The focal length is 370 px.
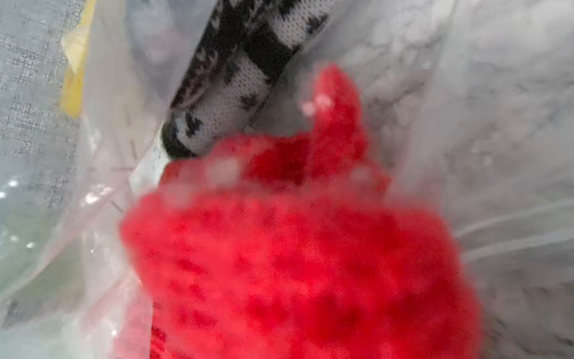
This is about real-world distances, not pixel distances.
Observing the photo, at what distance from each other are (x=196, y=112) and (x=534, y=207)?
0.487 ft

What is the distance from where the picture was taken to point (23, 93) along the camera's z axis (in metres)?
0.64

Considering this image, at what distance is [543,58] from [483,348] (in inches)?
3.04

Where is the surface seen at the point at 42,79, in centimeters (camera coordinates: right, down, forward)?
(-35.7, -14.1, 64.8)

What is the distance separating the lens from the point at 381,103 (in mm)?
143

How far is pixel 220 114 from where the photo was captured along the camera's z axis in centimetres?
18.5

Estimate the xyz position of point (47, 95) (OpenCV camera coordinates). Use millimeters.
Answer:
(-353, -120, 653)

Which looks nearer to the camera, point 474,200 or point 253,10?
point 474,200

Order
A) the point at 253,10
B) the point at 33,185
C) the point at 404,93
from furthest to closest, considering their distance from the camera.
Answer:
the point at 33,185 → the point at 253,10 → the point at 404,93

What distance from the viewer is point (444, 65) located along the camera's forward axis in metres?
0.12

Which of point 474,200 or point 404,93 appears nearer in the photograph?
point 474,200

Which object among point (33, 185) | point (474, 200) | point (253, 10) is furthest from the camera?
point (33, 185)

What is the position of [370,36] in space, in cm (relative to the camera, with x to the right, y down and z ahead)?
(3.6, -5.6, 15.0)

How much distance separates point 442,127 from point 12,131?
685mm

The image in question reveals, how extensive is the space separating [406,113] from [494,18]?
0.04 metres

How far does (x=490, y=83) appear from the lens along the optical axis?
0.10m

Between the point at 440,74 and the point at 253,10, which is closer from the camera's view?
the point at 440,74

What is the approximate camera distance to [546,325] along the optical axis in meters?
0.08

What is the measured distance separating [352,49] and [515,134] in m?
0.09

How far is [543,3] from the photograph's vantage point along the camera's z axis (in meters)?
0.10

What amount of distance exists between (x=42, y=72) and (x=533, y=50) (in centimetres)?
70.8

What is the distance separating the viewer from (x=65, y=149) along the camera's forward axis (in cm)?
66.7

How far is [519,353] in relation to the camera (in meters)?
0.08
